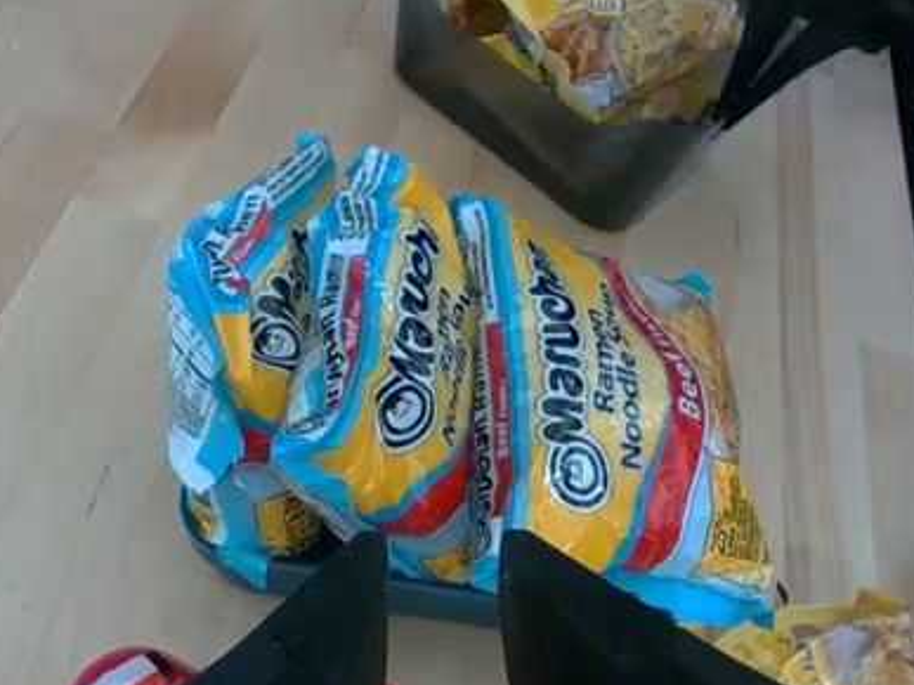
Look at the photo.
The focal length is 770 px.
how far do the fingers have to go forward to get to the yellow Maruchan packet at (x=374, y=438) about 8.5 centimetres
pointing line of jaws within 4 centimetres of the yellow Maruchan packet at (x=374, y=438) yes
